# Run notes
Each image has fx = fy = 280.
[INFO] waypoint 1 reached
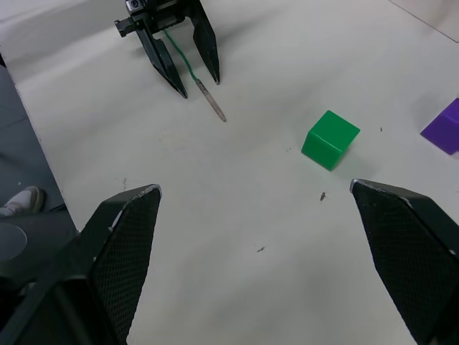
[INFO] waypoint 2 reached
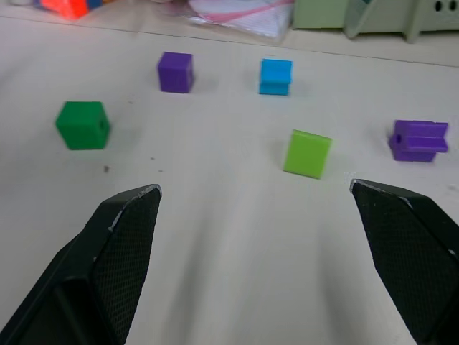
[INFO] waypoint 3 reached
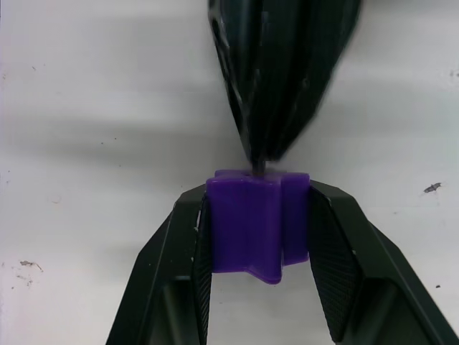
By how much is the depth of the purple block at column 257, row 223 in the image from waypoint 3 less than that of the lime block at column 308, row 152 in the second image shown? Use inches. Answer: 5.0 inches.
